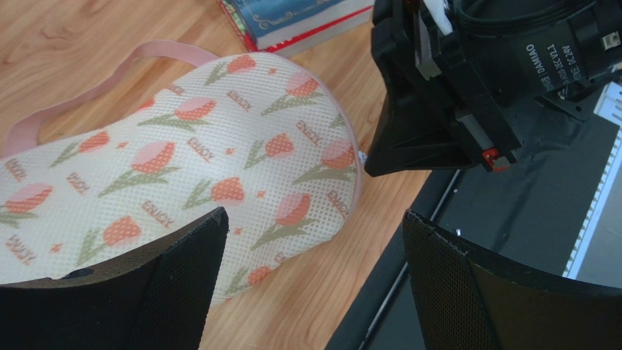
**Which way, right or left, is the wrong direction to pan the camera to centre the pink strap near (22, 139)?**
Right.

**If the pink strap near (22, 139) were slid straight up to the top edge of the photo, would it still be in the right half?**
No.

